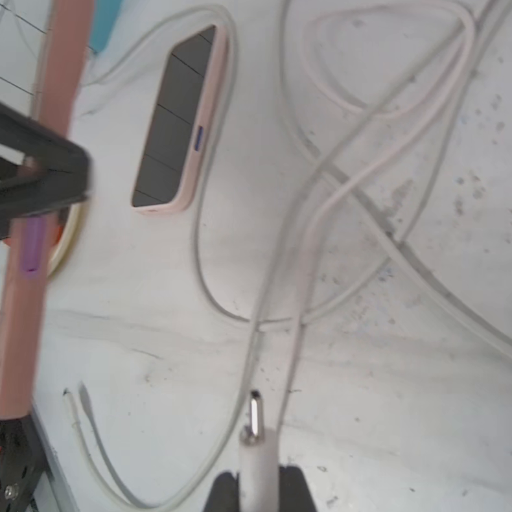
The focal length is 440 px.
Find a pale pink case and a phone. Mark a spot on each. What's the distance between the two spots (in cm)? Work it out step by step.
Pale pink case: pixel (212, 83), depth ≈ 33.9 cm
Phone: pixel (178, 134), depth ≈ 34.8 cm
Gap in the image plane ≈ 4.5 cm
Depth gap = 34.8 - 33.9 = 0.9 cm
Straight-line distance = √(gap in the image plane² + depth gap²) = √(4.5² + 0.9²) = 4.6 cm
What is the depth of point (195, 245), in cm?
31.0
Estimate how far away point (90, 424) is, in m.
0.34
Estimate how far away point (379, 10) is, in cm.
25.5
